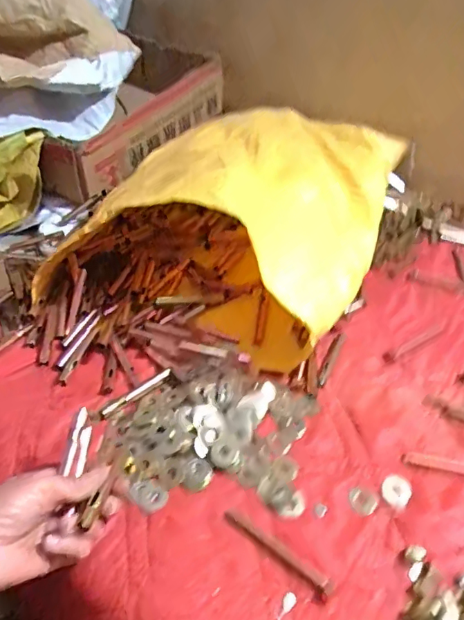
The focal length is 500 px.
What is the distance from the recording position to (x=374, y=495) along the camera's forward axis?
1.465 feet

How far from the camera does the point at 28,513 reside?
35.7 cm

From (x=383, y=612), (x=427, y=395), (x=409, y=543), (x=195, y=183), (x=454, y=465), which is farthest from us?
(x=195, y=183)

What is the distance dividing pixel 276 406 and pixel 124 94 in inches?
31.30

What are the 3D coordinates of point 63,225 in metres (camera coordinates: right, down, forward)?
(-0.269, -0.135, 0.799)

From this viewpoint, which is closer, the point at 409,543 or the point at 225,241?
the point at 409,543

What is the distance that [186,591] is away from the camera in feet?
1.25

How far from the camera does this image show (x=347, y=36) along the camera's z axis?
4.630 ft

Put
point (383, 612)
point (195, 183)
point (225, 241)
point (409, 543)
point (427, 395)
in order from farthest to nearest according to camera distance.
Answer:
point (225, 241) > point (195, 183) > point (427, 395) > point (409, 543) > point (383, 612)

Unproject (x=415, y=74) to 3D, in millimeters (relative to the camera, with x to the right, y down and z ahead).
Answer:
(570, -729, 1553)

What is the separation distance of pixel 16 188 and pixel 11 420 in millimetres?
430

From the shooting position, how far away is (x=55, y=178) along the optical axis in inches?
32.62

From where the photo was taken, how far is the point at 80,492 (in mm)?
389

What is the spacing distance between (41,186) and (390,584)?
0.75 metres

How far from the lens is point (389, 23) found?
142.9 cm

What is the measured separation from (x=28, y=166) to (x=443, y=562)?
0.76m

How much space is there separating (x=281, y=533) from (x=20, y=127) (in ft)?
2.13

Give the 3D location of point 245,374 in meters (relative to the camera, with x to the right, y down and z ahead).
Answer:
(0.014, 0.071, 0.549)

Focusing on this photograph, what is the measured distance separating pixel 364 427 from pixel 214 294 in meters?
0.24

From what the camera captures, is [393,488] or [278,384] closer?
[393,488]

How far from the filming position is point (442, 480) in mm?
461

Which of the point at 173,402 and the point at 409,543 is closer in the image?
the point at 409,543

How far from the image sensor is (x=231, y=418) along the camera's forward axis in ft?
1.63
